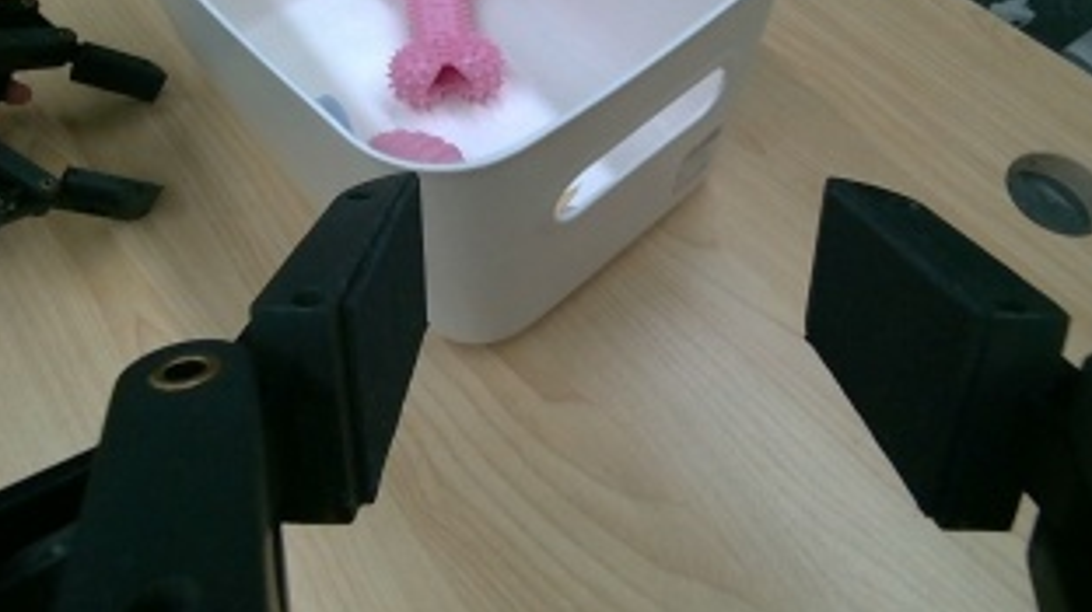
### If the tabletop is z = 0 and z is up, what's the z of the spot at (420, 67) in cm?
3.6 centimetres

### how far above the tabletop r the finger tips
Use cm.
21.4 centimetres

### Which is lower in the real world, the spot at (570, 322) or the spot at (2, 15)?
The spot at (570, 322)

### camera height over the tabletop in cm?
31.2 centimetres

